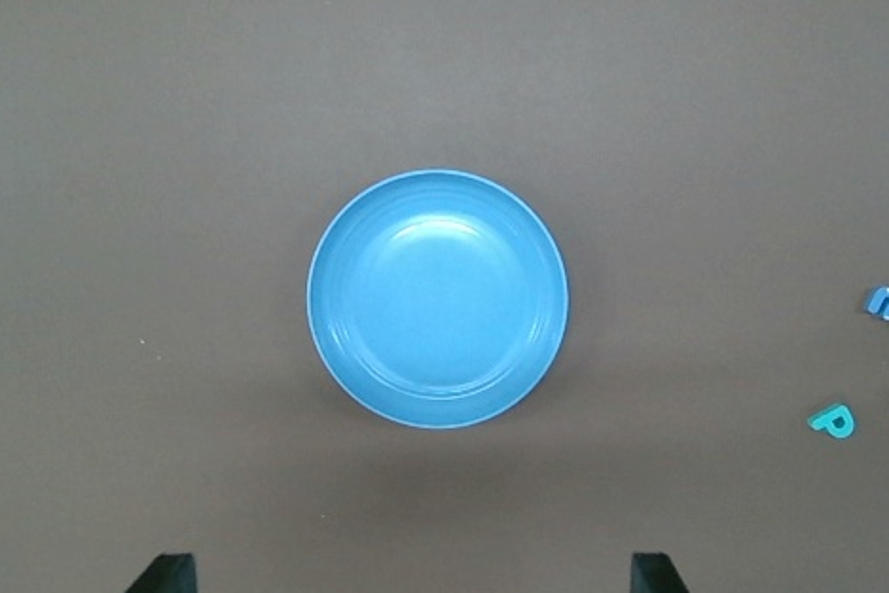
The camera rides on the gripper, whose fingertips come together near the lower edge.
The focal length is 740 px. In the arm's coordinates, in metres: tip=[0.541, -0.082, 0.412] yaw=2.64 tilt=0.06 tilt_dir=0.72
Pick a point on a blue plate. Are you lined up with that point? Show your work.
Blue plate: at (438, 275)
Spot straight below the gripper: (460, 296)
Gap right in the image ≈ -0.016 m
Gap up in the image ≈ 0.016 m
Image right, in the arm's axes = (cos(yaw), sin(yaw)) = (cos(2.64), sin(2.64)) = (-0.877, 0.481)
Image up, in the arm's axes = (-sin(yaw), cos(yaw)) = (-0.481, -0.877)
Move = gap right × image right + gap up × image up = -0.016 × (-0.877, 0.481) + 0.016 × (-0.481, -0.877) = (0.006, -0.022) m
New position = tip + move = (0.541, -0.082) + (0.006, -0.022) = (0.547, -0.104) m
Length of the move = √(0.006² + (-0.022)²) = 0.023 m
Lined up (within 0.02 m)? 0.023 ≥ 0.02, so no
